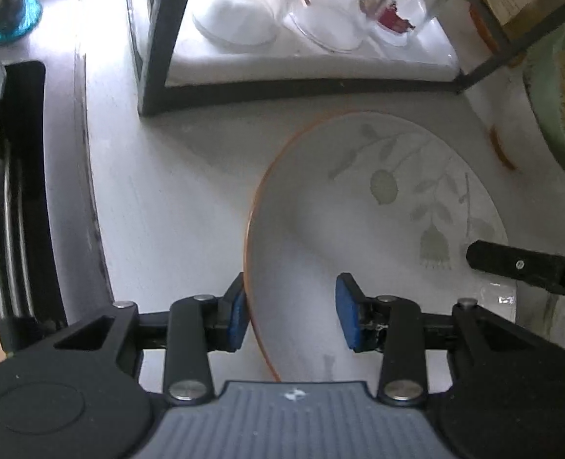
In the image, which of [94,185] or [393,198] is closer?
[94,185]

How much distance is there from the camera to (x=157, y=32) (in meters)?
0.118

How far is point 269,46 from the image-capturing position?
0.214 m

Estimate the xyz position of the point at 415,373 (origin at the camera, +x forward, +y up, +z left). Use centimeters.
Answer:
(6.7, -3.0, -2.6)

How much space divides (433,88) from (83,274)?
29.6cm

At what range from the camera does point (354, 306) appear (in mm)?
114

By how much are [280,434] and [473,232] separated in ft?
0.656

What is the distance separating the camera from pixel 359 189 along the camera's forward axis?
0.646 feet

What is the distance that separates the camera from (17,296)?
14.7 cm

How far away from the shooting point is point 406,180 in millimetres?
206

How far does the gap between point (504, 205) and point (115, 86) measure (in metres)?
0.324

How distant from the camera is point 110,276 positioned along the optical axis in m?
0.157

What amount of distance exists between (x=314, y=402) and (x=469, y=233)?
0.619 feet

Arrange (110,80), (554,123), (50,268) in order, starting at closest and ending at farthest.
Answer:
1. (50,268)
2. (110,80)
3. (554,123)

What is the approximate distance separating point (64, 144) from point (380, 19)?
0.795 ft

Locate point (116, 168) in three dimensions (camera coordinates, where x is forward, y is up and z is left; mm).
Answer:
(168, 29, 82)

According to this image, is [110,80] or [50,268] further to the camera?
[110,80]

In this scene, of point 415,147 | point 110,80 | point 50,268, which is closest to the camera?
point 50,268

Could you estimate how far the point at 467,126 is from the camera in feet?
0.978

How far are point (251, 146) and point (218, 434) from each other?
167 millimetres

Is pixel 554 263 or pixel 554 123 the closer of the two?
pixel 554 263

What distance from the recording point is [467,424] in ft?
0.161

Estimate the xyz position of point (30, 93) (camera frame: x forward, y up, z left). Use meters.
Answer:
(0.155, 0.070, 0.139)
